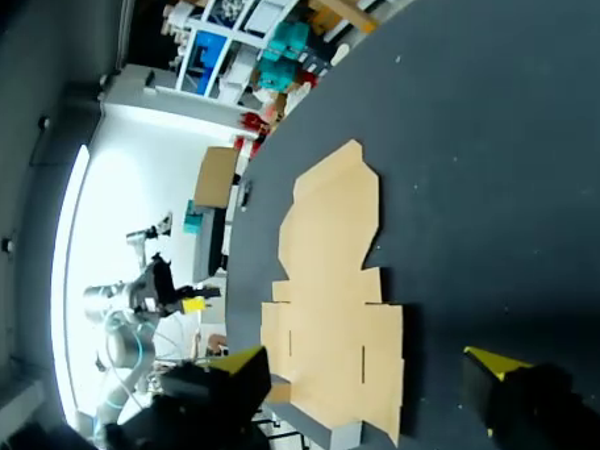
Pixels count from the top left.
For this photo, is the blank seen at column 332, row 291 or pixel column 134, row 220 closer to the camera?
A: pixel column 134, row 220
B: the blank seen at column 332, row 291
B
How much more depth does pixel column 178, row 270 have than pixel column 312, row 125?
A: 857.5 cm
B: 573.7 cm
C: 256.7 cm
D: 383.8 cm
C
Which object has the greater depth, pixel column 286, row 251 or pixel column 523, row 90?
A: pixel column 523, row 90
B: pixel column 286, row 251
B
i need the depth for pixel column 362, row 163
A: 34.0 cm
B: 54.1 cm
A
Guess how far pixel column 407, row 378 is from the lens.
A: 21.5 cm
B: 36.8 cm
A
